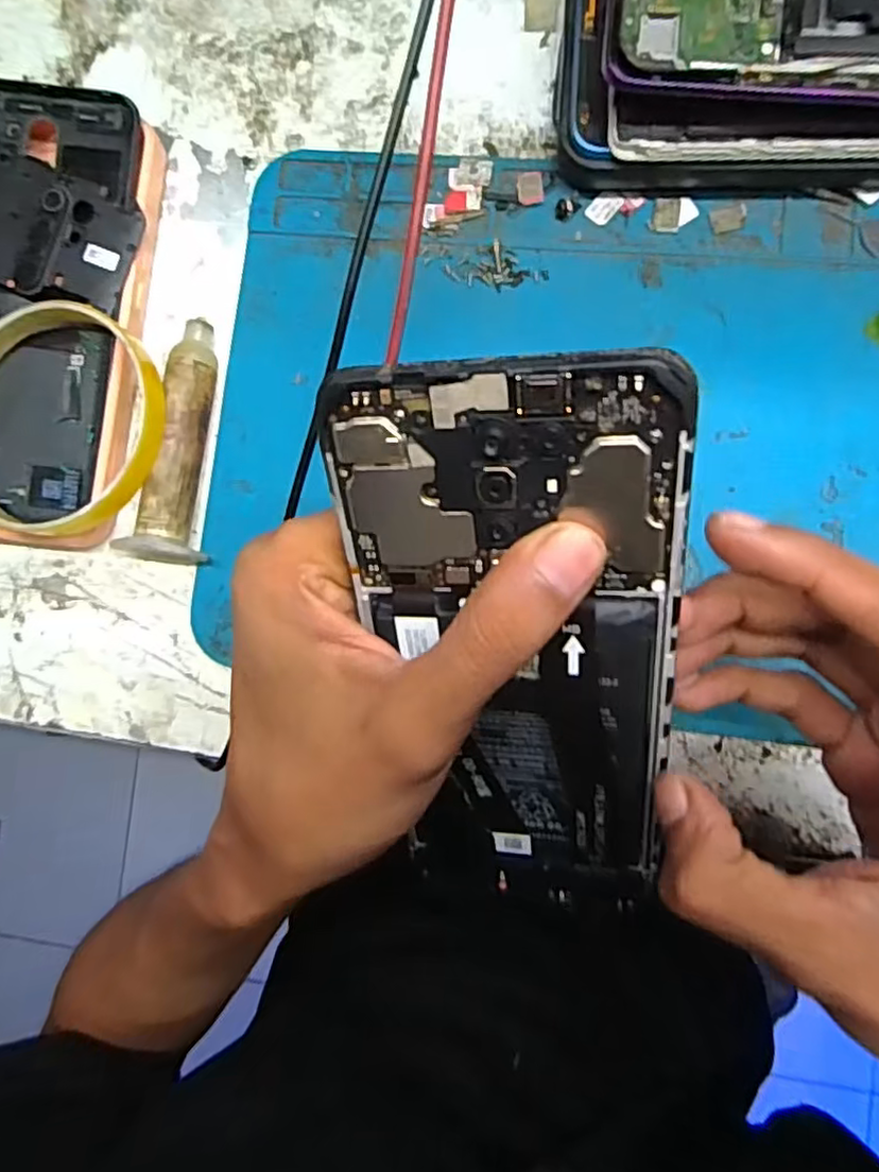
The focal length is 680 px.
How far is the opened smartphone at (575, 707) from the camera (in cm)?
16.2
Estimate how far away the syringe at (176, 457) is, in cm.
24.4
